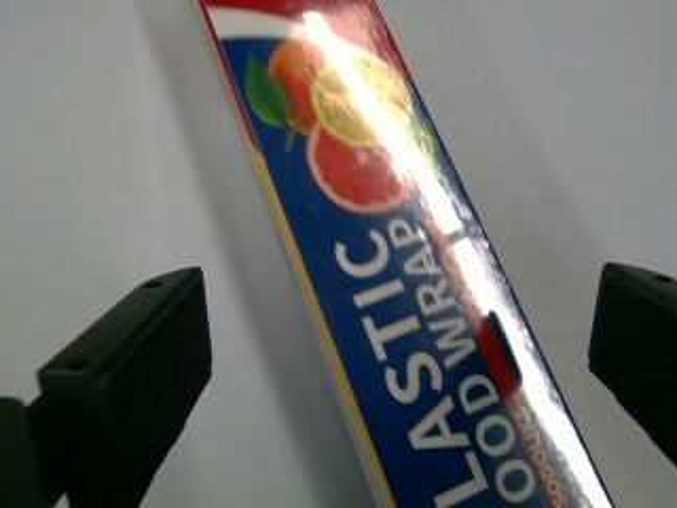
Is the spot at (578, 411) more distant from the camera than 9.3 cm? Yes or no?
Yes.
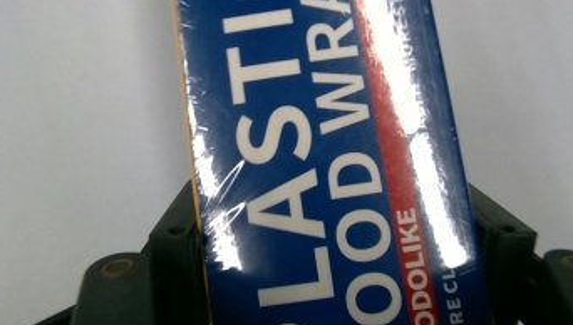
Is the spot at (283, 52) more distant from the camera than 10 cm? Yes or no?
No.
